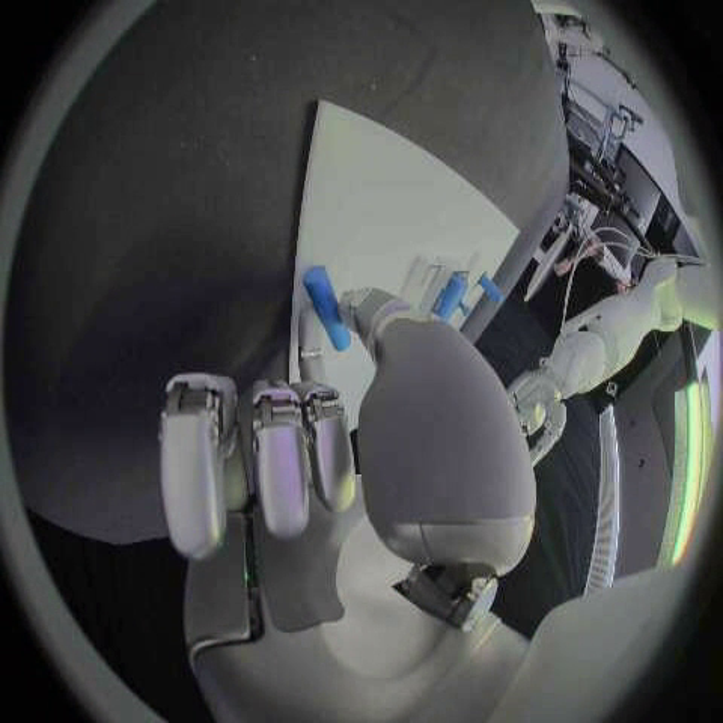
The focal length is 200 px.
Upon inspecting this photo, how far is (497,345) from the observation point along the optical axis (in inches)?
52.74

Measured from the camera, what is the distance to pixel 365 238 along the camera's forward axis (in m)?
0.122

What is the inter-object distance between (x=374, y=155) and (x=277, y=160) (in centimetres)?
5.1

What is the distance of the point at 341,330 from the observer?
5.37 inches

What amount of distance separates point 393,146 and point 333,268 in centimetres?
7.0

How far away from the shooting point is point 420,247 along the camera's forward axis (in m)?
0.158

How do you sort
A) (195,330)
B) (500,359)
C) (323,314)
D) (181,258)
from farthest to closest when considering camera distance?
(500,359), (323,314), (195,330), (181,258)

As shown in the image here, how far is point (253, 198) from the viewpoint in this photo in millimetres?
73

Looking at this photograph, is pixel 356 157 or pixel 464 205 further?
pixel 464 205

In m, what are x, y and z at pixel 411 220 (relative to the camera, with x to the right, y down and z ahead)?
(0.041, -0.082, 0.133)

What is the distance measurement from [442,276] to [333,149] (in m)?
0.141

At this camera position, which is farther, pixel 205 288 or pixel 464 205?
pixel 464 205

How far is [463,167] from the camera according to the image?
0.123 metres

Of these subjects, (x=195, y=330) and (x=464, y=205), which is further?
(x=464, y=205)

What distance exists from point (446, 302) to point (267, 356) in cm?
17.4

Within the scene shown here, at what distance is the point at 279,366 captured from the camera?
154mm

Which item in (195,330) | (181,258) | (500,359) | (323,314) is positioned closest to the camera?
(181,258)

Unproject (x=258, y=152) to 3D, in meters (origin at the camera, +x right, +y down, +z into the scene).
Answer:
(-0.041, -0.069, 0.061)

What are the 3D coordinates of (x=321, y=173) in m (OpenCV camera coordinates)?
(-0.017, -0.071, 0.080)

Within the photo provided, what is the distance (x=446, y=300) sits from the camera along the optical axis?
0.194 meters

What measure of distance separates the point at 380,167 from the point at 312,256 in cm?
5.7

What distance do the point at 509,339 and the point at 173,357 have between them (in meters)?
1.894

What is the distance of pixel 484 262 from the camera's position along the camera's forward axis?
0.827 feet
